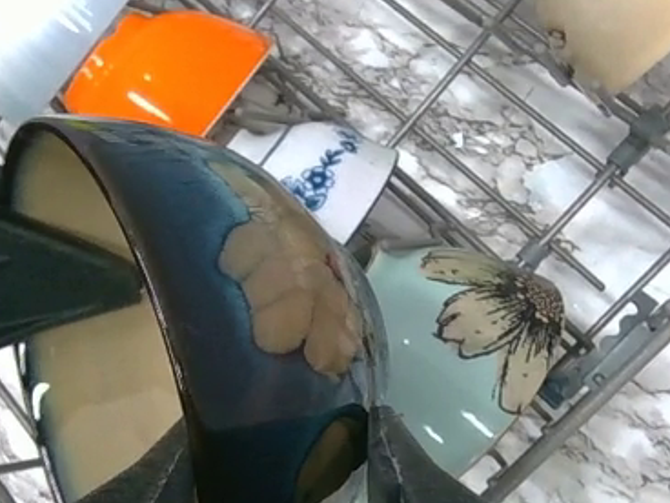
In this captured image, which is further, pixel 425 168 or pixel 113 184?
pixel 425 168

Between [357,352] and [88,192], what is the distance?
87mm

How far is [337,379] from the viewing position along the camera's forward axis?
0.14 metres

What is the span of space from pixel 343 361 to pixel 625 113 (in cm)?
23.2

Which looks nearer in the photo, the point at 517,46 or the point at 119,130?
the point at 119,130

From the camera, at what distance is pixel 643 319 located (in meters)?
0.27

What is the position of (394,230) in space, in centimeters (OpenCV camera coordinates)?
(3.2, -1.1, 39.2)

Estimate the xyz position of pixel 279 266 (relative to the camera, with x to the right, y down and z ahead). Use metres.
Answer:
(-0.011, 0.003, 0.138)

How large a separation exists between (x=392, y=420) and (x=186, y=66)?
223 mm

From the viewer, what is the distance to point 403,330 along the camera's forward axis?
0.803 feet

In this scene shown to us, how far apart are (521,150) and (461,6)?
0.08 m

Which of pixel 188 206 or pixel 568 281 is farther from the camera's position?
pixel 568 281

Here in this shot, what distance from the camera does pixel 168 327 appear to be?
0.12m

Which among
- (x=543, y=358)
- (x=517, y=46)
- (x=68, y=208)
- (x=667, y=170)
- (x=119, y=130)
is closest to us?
(x=119, y=130)

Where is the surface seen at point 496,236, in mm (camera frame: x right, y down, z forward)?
(83, -7, 373)

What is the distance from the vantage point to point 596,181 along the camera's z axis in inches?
12.62

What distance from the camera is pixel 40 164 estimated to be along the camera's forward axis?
7.01 inches

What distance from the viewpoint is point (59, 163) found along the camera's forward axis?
17.7cm

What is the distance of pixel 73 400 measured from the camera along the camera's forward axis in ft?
0.69

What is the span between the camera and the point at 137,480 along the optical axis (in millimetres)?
98

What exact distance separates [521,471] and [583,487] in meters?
0.16

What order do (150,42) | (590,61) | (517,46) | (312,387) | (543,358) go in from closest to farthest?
1. (312,387)
2. (543,358)
3. (590,61)
4. (150,42)
5. (517,46)

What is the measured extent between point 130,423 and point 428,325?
10.3cm
